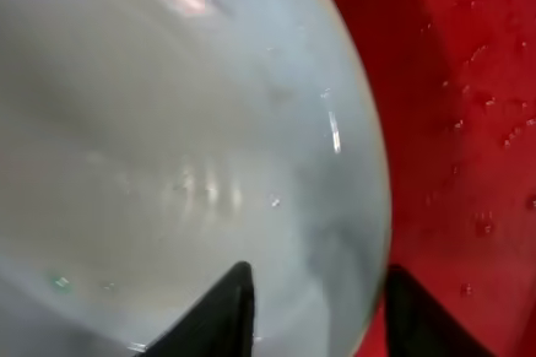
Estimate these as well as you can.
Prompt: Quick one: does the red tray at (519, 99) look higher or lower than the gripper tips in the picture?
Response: The red tray at (519, 99) is higher in the picture.

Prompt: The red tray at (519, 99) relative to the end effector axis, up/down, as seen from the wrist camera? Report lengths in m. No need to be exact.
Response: I'd say 0.04 meters up.

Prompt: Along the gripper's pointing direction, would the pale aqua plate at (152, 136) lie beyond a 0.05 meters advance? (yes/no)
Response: No

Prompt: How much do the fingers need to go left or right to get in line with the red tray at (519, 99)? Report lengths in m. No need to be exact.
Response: 0.04 meters to the right, more or less.

